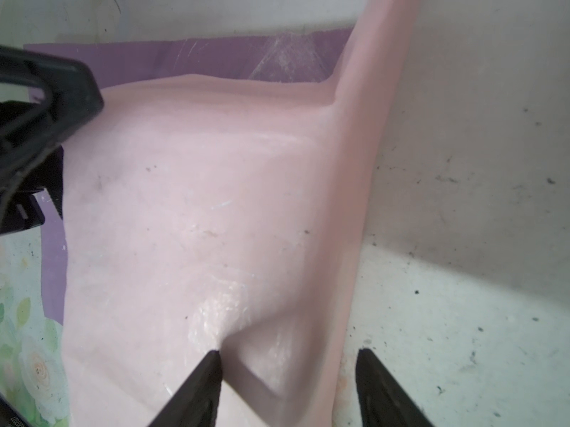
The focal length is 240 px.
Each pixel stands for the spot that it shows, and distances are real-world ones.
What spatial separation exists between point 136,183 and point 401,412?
11.7 cm

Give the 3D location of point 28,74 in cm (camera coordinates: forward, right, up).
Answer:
(7.8, -7.9, 4.1)

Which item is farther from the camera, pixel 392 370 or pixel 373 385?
pixel 392 370

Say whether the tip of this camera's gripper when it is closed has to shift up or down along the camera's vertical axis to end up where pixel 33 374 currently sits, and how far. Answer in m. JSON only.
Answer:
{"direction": "down", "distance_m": 0.154}

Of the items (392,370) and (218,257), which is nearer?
(218,257)

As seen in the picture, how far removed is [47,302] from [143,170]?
1.083 ft

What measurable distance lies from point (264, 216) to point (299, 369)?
0.174ft

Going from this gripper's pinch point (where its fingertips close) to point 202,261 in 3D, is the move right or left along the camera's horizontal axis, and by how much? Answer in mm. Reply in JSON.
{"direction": "left", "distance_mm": 33}

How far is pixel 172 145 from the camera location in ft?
0.307

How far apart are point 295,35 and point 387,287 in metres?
0.152

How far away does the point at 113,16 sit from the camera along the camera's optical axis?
0.213 m

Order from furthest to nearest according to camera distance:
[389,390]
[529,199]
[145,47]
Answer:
[145,47], [529,199], [389,390]

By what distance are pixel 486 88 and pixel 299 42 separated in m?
0.102

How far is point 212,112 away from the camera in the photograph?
9.0 centimetres

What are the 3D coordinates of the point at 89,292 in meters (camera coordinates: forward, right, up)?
(0.114, -0.093, -0.035)

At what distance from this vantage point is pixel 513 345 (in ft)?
0.378

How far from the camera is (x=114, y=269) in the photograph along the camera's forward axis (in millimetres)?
108

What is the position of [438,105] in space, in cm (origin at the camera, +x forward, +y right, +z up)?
(12.4, 7.9, 5.2)

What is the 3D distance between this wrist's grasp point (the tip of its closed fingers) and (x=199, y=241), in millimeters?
56

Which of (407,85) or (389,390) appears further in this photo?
(407,85)

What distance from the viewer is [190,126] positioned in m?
0.092

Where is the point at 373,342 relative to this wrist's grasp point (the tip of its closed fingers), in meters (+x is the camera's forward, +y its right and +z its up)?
(0.051, 0.054, -0.020)

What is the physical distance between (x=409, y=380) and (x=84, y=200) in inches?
7.58

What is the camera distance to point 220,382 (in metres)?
0.086

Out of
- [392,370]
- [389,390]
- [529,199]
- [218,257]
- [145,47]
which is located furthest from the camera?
[145,47]

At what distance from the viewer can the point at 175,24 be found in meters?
0.187

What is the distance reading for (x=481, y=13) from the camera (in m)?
0.115
